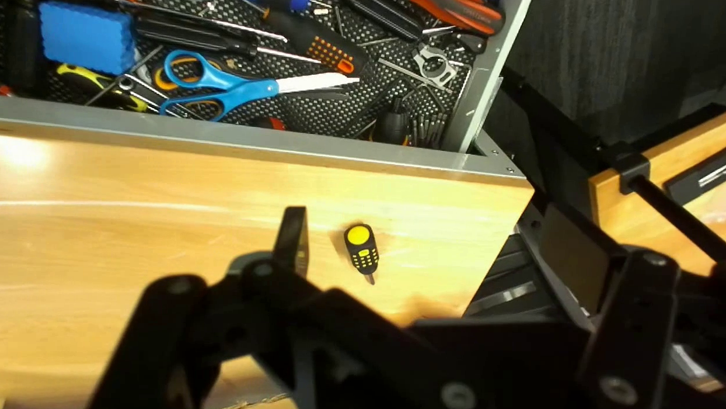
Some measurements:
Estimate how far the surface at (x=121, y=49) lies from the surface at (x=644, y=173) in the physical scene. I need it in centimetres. 75.1 centimeters
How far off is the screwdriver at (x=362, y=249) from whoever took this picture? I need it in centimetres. 41.6 centimeters
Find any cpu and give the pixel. I can't find the cpu in this picture.
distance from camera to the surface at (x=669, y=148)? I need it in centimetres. 70.8 centimeters
